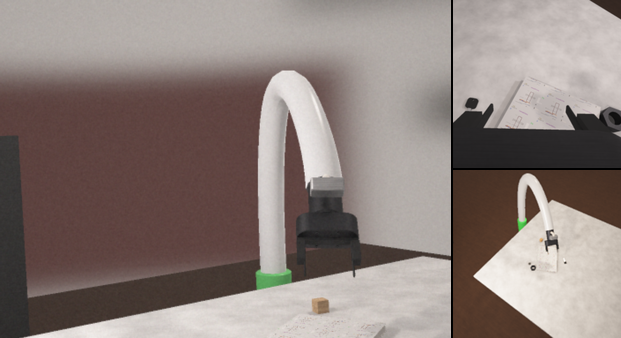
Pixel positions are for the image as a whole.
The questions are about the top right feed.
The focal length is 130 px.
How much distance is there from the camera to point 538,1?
438mm

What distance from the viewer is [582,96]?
27.5 centimetres

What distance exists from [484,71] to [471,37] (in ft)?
0.40

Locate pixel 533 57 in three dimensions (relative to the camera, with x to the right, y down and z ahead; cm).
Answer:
(-1.0, -6.5, 31.3)

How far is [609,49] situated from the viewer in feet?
1.16

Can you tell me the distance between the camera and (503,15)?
1.261 feet

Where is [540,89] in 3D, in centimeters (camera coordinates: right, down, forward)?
(0.6, 1.0, 25.8)

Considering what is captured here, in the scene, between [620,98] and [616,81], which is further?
[616,81]

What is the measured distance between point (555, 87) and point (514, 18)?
25.6 centimetres

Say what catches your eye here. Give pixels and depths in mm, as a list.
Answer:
- nut (616, 117): 250 mm
- key (471, 103): 238 mm

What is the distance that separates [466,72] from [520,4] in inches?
11.82

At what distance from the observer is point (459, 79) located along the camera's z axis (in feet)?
0.87

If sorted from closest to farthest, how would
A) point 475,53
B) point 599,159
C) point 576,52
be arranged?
point 599,159 < point 475,53 < point 576,52

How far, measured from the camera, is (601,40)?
1.203ft

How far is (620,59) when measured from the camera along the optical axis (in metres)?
0.34

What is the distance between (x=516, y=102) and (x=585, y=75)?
174mm

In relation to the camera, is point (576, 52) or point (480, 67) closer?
point (480, 67)

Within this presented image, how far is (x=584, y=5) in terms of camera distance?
0.45 m
